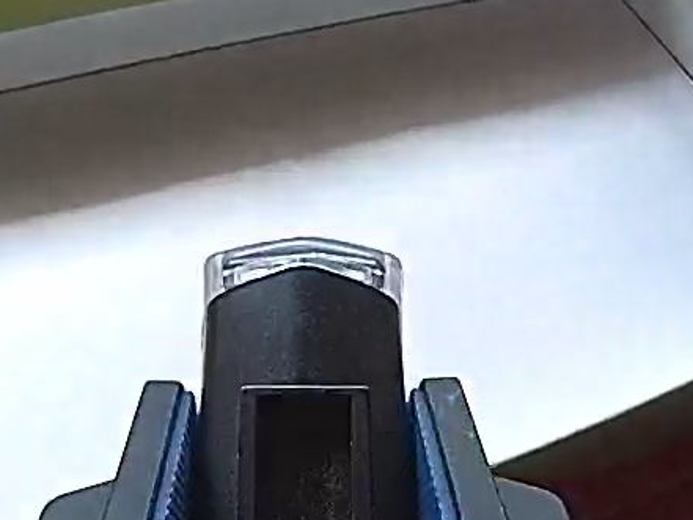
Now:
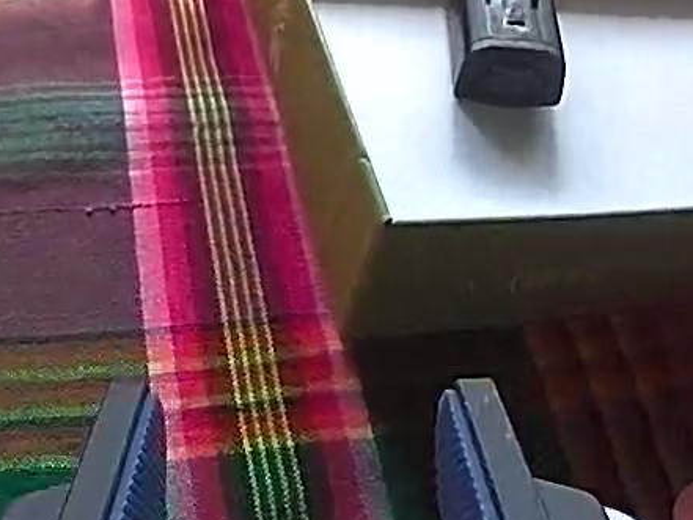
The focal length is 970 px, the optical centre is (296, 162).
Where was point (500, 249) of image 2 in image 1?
out of view
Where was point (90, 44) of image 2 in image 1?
out of view
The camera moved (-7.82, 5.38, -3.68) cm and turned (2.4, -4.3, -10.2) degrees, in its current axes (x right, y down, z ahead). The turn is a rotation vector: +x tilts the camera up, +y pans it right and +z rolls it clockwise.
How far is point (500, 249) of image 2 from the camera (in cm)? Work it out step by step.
In image 1: out of view, so can't triangulate
Depth by eye ≈ 16.9 cm
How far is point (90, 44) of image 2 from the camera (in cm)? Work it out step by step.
In image 1: out of view, so can't triangulate
Depth by eye ≈ 23.4 cm
